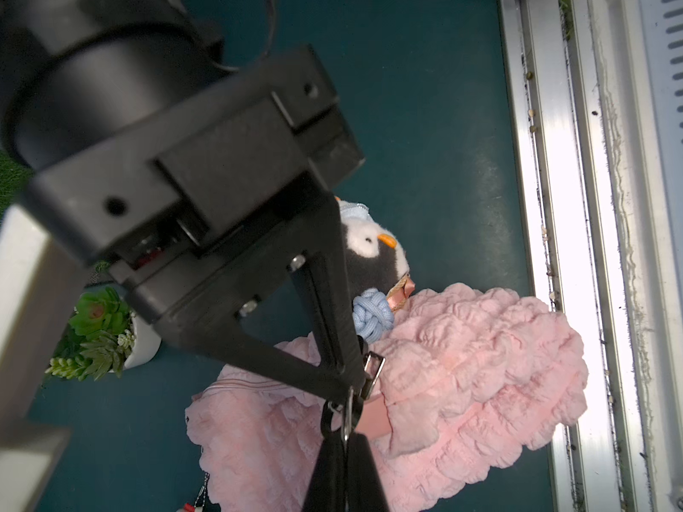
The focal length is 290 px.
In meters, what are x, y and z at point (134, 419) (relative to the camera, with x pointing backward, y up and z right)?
(-0.348, -0.188, -0.253)

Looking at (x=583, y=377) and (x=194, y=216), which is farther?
(x=583, y=377)

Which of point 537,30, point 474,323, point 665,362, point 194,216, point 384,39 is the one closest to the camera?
point 194,216

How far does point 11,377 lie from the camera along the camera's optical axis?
0.205ft

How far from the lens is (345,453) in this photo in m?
0.08

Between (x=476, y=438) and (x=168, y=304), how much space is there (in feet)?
0.61

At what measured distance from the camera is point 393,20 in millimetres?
282

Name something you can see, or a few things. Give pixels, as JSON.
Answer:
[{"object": "penguin charm", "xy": [370, 252]}]

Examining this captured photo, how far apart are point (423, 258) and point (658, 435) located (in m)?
0.21

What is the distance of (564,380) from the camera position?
17.4cm

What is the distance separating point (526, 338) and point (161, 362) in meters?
0.38

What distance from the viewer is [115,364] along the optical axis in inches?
11.26

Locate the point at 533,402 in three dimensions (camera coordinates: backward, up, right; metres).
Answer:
(-0.172, -0.087, 0.121)

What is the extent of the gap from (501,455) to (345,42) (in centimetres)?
35.2

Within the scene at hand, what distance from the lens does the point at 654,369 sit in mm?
196

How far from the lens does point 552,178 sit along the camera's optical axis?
0.23 m

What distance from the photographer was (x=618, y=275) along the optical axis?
208 millimetres

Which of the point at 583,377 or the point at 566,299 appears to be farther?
the point at 566,299
